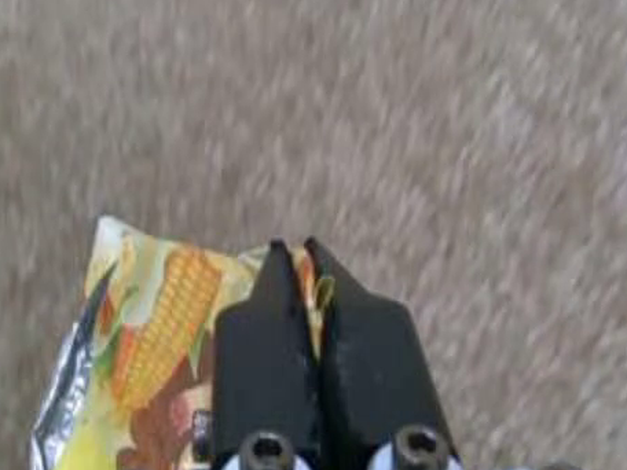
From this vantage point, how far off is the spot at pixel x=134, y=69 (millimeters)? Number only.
163
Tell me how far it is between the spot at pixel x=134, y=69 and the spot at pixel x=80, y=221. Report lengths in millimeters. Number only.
33
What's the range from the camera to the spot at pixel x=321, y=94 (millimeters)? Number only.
169
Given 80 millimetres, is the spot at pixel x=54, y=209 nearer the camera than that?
no
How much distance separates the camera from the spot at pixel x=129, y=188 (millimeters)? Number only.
154
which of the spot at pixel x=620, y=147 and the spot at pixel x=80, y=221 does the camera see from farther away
spot at pixel x=620, y=147
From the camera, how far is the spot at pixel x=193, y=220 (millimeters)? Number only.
155
